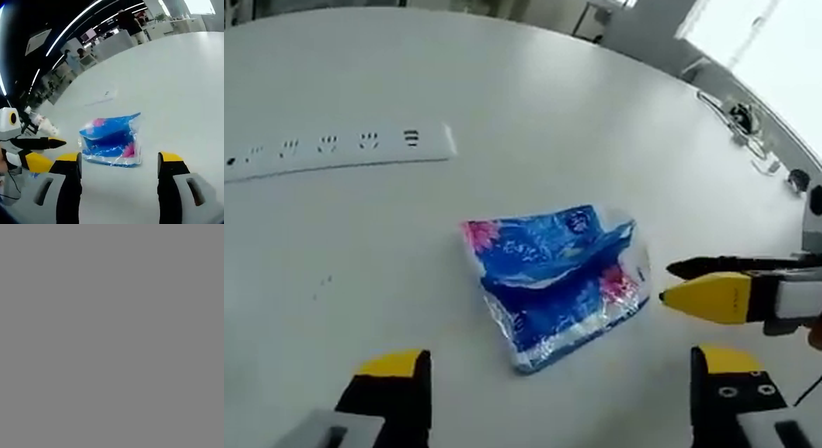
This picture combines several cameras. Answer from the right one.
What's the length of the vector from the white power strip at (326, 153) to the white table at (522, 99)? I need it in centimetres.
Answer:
My estimate is 26.2 centimetres.
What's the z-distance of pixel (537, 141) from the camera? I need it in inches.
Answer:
That's 12.9 inches.
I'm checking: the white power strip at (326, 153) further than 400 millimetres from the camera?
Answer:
no
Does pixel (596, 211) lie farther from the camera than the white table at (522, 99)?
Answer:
no
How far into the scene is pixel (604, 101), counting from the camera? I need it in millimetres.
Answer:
It's 486 millimetres away.
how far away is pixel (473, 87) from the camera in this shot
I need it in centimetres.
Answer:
36.5 centimetres from the camera.
